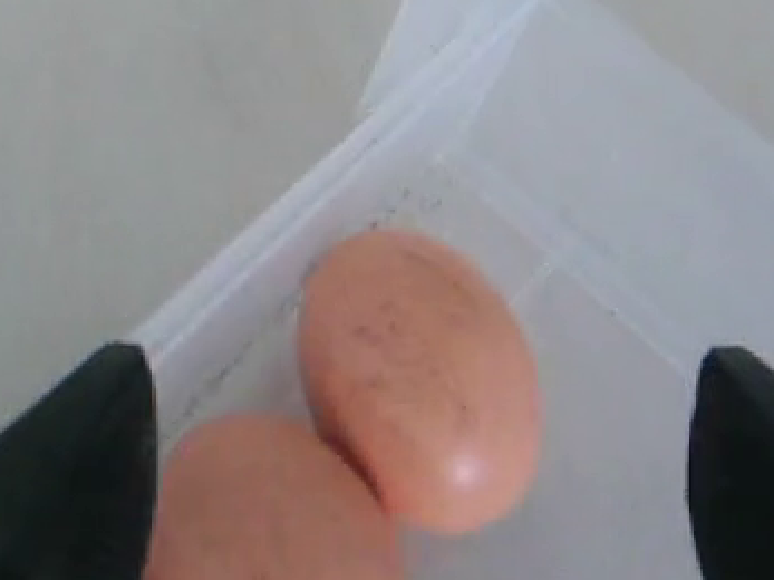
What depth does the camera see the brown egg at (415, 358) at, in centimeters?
19.4 cm
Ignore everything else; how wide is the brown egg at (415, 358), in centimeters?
5.6 cm
